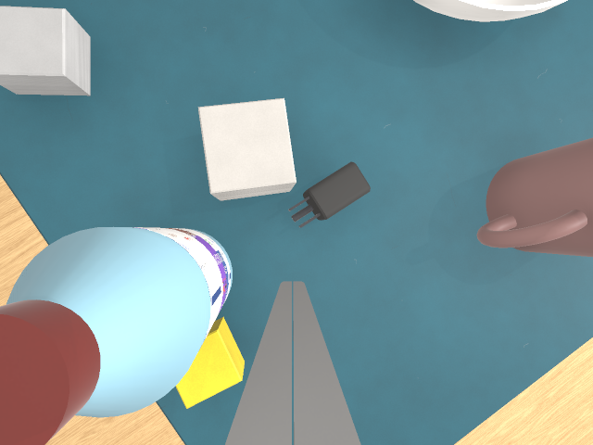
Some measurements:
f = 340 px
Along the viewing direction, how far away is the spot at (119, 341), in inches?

It's about 3.5 inches away.

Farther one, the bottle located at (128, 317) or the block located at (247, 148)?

Probably the block.

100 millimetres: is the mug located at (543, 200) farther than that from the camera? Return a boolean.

True

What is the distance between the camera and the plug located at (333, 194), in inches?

8.3 inches from the camera.

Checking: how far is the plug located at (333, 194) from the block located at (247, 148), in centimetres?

They're about 5.9 centimetres apart.

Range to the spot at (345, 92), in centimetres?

24.7 centimetres.

